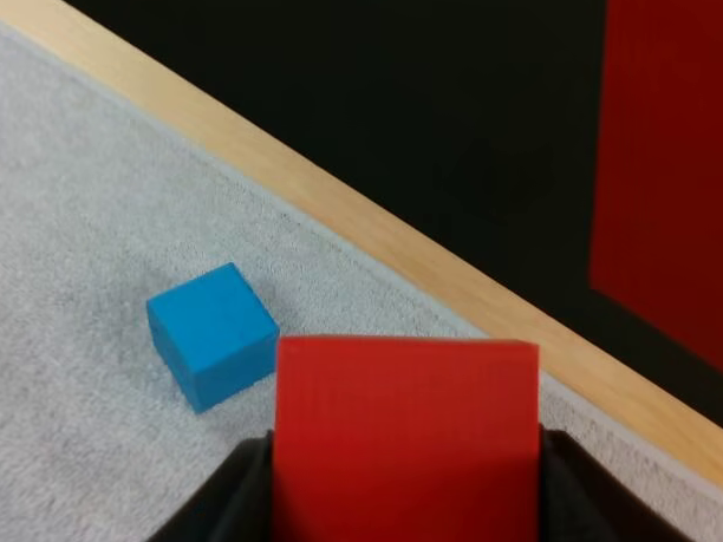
**Question:** How far away does the red cube at (405, 442) sit from the point where this was shot?
a: 55 mm b: 104 mm
**Answer:** b

**Question:** Now determine: the spot at (542, 422) or the spot at (72, 111), which is farther from the camera?
a: the spot at (72, 111) b: the spot at (542, 422)
**Answer:** a

**Question:** So how far away from us is the spot at (317, 123) in this picture?
a: 439 mm b: 310 mm c: 219 mm
**Answer:** a

**Question:** Guess how far the spot at (358, 369) is from the lens.
a: 105 mm b: 210 mm
**Answer:** a

**Question:** Which one's nearer, the spot at (415, 527) or the spot at (83, 424)?
a: the spot at (83, 424) b: the spot at (415, 527)
**Answer:** b

**Question:** Report the depth value at the spot at (168, 469).
a: 615 mm b: 295 mm c: 2662 mm d: 1279 mm
**Answer:** b

**Question:** How far do you reckon the spot at (168, 469) is from the spot at (72, 111)?
a: 434 mm b: 99 mm c: 207 mm d: 47 mm
**Answer:** c

**Question:** For the log: distance between the red cube at (405, 442) and the spot at (542, 422)?
a: 32 mm b: 126 mm c: 248 mm d: 64 mm
**Answer:** c

